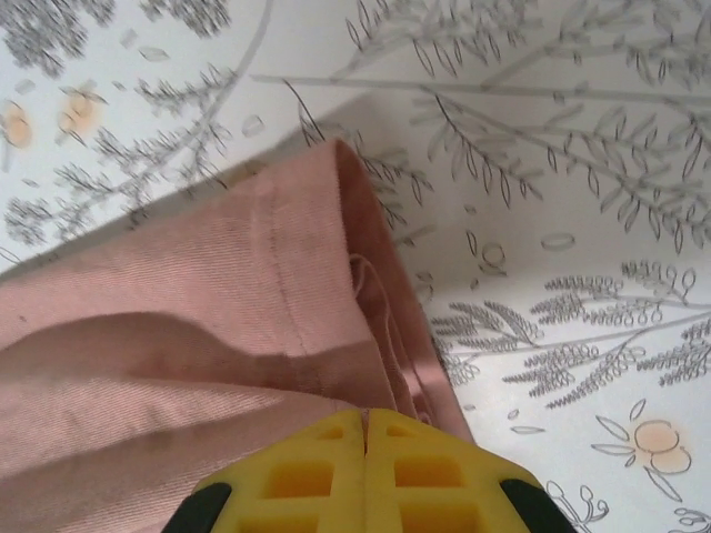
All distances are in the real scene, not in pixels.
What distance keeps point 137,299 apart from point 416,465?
121 mm

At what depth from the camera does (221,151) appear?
0.132 meters

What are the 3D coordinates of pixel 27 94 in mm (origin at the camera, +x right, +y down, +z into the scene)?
(-113, -58, 146)

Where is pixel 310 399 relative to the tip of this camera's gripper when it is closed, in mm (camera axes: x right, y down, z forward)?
(-16, 6, 42)

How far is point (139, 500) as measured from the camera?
0.494 feet

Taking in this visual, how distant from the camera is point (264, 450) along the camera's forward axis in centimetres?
7.3

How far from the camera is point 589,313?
0.378 feet

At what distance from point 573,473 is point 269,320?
101 mm

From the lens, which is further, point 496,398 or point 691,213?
point 496,398

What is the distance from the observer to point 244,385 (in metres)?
0.146

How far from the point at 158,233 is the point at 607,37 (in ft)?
0.454

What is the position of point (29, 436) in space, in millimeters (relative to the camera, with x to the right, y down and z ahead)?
(-136, 70, 177)

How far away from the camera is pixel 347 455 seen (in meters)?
0.071

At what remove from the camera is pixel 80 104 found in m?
0.141

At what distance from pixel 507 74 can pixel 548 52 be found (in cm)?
1.0

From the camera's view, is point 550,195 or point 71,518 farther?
point 71,518

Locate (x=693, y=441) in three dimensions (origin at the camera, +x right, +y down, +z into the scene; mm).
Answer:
(90, 47, 116)

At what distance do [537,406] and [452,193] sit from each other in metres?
0.066

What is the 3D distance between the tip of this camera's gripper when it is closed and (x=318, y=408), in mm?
42

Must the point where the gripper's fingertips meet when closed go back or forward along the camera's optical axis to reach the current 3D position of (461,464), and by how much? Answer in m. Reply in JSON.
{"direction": "back", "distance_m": 0.025}

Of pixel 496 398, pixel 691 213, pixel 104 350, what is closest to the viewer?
pixel 691 213

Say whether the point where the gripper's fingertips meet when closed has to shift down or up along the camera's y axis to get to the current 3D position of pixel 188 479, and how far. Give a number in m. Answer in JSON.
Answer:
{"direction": "down", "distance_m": 0.034}

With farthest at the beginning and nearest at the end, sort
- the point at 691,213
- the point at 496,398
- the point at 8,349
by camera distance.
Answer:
the point at 8,349 > the point at 496,398 > the point at 691,213

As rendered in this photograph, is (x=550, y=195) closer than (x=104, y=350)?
Yes

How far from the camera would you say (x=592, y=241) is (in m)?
0.111

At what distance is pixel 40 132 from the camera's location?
14.8cm

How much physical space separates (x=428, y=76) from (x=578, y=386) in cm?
9.4
